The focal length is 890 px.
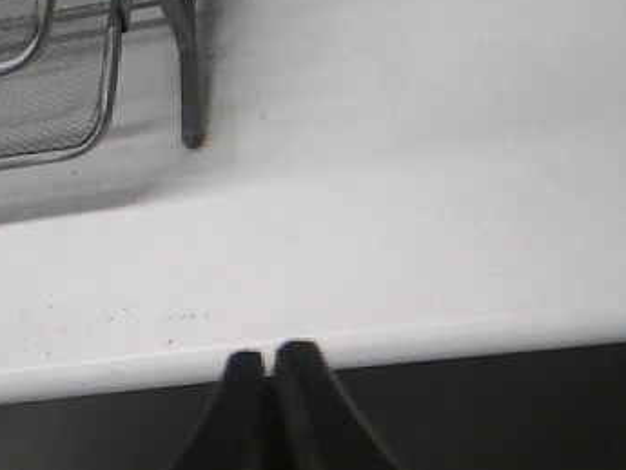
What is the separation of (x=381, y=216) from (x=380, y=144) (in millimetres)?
39

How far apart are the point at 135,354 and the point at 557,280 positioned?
0.595 ft

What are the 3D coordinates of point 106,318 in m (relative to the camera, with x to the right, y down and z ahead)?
(-0.094, 0.038, 0.405)

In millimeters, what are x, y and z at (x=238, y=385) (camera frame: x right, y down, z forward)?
(-8, 17, 101)

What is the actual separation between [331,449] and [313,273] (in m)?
0.31

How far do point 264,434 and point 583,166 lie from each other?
324mm

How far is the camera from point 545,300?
0.36 meters

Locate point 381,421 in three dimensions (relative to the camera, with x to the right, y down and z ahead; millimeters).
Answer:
(84, 229, 1130)

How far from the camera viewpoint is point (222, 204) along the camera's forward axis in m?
0.42

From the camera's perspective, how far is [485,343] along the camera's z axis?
366 mm

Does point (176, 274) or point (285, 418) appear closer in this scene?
point (285, 418)

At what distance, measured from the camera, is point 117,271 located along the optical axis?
41.5 centimetres

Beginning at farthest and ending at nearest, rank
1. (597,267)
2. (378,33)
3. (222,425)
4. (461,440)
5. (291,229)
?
1. (461,440)
2. (378,33)
3. (291,229)
4. (597,267)
5. (222,425)

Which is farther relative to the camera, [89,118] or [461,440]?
[461,440]

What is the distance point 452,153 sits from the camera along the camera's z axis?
0.41 metres

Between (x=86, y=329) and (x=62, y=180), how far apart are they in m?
0.09

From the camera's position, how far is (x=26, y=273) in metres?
0.43

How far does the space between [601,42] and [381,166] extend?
0.379 ft

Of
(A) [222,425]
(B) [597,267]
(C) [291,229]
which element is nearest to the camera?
(A) [222,425]

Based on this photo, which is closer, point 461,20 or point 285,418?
point 285,418

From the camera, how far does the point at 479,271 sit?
376 millimetres

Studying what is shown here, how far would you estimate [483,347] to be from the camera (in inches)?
14.46

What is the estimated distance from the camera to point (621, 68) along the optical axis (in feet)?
1.33
